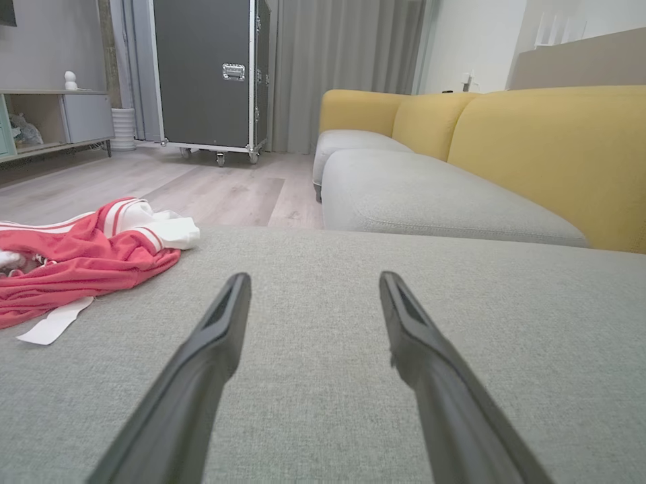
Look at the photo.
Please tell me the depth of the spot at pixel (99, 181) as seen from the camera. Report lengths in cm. 198.2 centimetres
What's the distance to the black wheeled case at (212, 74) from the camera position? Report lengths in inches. 95.2 inches
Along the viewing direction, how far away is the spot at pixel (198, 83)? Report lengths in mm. 2434 millimetres
